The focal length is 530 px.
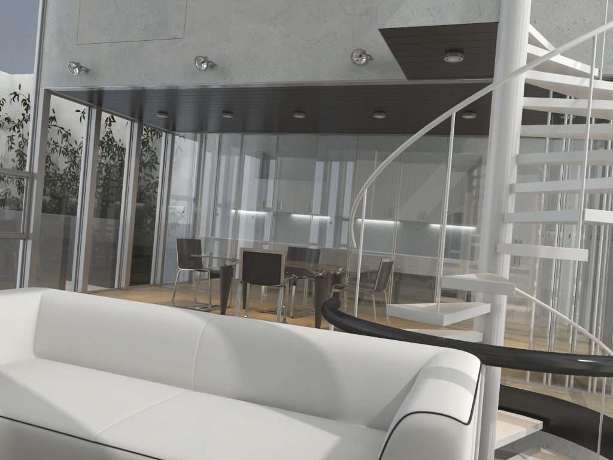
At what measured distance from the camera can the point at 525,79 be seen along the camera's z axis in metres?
3.67

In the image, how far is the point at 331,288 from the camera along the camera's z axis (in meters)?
6.49

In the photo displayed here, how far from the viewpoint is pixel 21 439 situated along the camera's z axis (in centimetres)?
202

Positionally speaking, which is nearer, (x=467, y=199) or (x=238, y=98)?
(x=238, y=98)

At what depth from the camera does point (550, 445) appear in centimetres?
529

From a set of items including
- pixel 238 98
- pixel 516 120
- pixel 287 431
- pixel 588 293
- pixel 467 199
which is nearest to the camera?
pixel 287 431

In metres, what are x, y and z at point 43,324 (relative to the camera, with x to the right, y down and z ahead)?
(-1.44, 0.52, 2.91)

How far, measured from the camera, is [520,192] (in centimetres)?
346

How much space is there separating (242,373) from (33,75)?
5808mm

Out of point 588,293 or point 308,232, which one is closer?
point 588,293

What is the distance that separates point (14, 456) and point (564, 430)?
3.91 meters

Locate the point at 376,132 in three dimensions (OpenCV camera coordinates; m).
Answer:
(1.02, -1.43, 7.77)

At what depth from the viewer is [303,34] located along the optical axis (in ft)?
17.9

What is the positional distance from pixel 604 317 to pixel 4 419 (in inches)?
187

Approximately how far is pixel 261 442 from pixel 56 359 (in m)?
1.49

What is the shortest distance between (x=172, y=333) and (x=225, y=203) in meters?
6.32

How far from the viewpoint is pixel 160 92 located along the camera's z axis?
21.1 ft

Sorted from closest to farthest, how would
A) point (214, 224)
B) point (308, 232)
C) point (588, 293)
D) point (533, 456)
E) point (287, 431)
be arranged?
point (287, 431)
point (533, 456)
point (588, 293)
point (308, 232)
point (214, 224)

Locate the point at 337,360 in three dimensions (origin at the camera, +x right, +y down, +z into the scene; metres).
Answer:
(0.14, 0.57, 2.34)

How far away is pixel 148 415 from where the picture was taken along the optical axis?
2137 mm

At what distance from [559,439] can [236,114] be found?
5449 millimetres

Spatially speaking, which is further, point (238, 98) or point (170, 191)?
point (170, 191)

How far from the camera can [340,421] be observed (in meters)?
2.26
